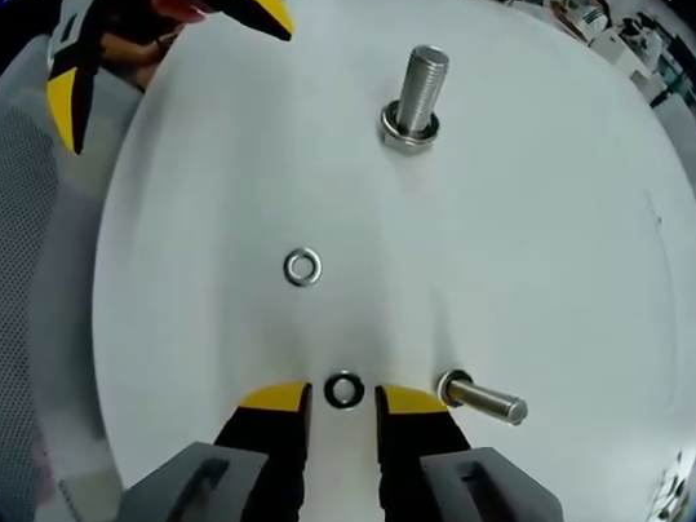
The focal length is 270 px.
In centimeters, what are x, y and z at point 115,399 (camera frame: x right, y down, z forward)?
(-14.7, 8.9, 11.0)

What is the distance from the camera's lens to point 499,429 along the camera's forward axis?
0.382ft

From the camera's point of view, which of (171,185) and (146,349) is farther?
(171,185)

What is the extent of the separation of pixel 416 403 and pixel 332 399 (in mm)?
48

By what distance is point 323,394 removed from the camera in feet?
0.40

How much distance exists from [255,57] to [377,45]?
113 millimetres

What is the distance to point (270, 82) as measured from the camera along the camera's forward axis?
17.7 centimetres

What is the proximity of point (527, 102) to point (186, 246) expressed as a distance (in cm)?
30.8

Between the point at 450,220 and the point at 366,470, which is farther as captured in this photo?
the point at 450,220

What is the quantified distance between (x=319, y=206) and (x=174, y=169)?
10.7cm

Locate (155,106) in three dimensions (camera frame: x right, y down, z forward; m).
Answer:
(-0.171, -0.142, 0.172)

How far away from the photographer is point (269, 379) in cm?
12.2

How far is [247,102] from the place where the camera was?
170mm

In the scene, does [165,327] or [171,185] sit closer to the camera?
[165,327]

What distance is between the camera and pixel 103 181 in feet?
0.50

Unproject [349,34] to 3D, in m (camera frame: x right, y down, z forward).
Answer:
(0.005, -0.224, 0.201)

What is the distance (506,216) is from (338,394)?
0.14 meters

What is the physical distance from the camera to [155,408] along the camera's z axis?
112 mm

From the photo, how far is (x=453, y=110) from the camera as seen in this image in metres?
0.17

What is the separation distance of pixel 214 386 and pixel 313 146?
14.9 centimetres

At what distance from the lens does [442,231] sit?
0.15 m
